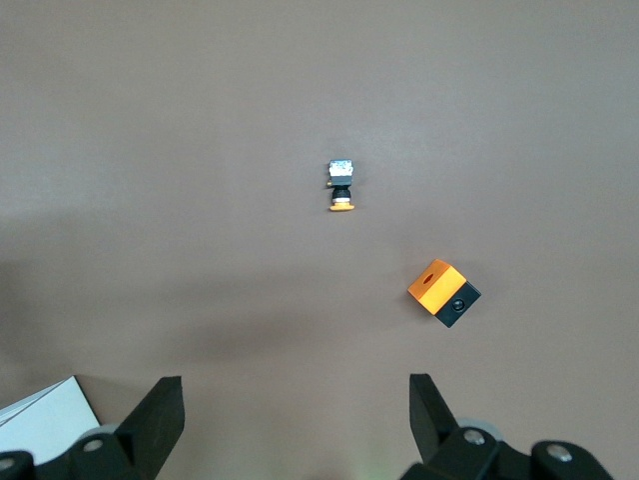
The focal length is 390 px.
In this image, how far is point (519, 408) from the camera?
2.194 ft

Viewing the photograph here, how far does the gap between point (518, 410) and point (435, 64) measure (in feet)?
1.968

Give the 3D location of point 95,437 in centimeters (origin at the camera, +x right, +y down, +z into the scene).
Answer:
(-6.9, 5.9, 11.6)

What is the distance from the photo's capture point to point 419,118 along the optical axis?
0.614 meters

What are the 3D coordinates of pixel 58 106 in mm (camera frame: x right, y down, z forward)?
(-421, -215, 611)

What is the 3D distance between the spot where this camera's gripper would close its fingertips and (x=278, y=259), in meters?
0.480

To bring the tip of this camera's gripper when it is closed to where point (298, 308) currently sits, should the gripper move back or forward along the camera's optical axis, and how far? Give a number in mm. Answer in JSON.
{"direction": "forward", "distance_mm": 484}

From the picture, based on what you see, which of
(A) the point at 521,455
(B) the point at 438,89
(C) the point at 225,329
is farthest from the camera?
(C) the point at 225,329

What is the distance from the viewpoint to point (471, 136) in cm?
61.7

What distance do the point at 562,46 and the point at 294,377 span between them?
690 mm

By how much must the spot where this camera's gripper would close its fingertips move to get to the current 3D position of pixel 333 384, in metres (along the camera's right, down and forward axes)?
(0.031, 0.186, 0.500)

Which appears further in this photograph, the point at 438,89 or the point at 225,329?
the point at 225,329

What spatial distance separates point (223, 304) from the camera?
64.6 cm

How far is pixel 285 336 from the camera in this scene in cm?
65.3

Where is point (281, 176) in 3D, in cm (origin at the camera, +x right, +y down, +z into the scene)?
(-6.6, -10.5, 62.4)

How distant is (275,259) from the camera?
0.639 m

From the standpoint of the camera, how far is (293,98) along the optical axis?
2.001ft

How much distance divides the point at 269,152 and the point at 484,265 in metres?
0.400

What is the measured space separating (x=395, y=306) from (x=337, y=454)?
0.938 feet

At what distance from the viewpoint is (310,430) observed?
0.674 meters

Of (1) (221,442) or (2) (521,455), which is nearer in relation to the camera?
(2) (521,455)

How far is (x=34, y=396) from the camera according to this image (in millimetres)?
646

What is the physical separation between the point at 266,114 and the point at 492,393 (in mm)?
606

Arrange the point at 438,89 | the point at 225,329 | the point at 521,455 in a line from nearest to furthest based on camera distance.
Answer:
the point at 521,455 < the point at 438,89 < the point at 225,329

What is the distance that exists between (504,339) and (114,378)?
0.672m

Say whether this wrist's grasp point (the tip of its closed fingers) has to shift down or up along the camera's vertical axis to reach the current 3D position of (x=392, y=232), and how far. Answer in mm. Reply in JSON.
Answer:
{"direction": "up", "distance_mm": 75}
